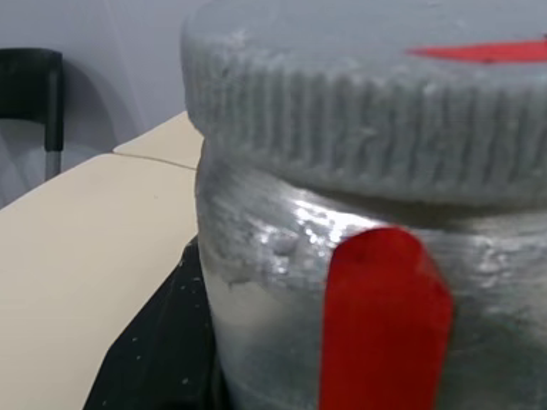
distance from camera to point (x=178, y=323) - 6.7 cm
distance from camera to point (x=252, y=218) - 5.7 cm
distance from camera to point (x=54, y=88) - 89.1 cm
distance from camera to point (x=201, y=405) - 5.8 cm
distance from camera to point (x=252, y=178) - 5.7 cm
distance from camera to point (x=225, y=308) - 6.0 cm
